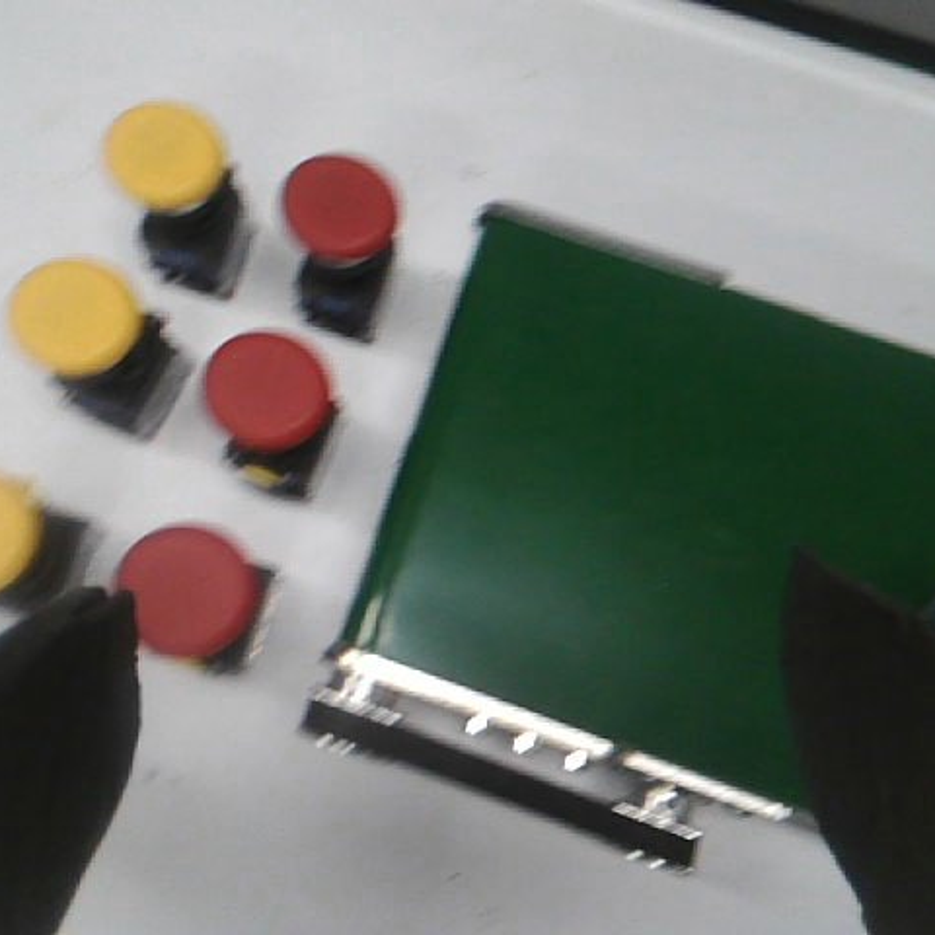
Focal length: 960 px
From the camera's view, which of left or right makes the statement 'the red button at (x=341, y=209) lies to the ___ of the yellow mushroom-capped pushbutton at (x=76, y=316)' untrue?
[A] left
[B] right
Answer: A
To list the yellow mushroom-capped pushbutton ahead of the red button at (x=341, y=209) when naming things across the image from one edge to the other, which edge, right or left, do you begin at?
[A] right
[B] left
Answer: B
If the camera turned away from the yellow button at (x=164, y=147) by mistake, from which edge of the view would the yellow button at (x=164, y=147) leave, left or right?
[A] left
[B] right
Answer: A
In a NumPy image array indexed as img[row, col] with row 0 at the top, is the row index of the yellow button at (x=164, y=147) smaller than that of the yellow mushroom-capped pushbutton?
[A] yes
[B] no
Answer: A
